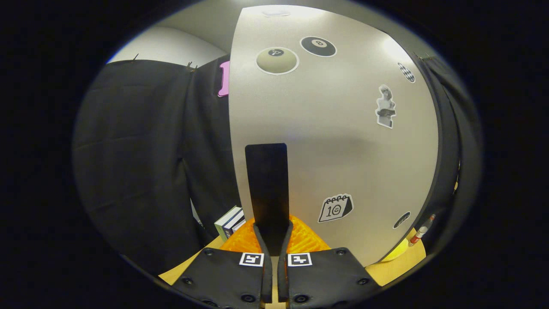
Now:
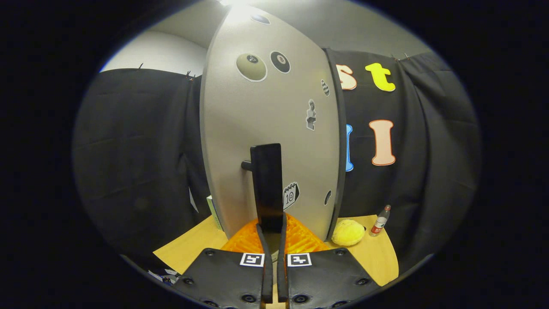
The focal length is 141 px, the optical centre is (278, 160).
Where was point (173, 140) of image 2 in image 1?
[173, 141]
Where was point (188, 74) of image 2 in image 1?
[189, 65]
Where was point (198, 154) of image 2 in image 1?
[202, 156]
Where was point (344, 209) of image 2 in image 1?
hidden
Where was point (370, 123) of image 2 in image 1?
hidden
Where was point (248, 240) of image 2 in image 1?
on the gripper
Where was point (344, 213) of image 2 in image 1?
hidden
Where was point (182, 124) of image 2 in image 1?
[183, 123]
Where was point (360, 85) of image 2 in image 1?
hidden
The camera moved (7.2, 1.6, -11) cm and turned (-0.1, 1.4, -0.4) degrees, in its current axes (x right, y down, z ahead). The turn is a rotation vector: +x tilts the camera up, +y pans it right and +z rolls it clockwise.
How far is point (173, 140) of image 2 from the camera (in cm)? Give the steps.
Same point in image 1: (173, 141)
Lens distortion: too large to triangulate
Estimated depth: about 82.4 cm
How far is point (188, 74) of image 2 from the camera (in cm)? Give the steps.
Same point in image 1: (189, 65)
Lens distortion: too large to triangulate
Estimated depth: about 83.8 cm
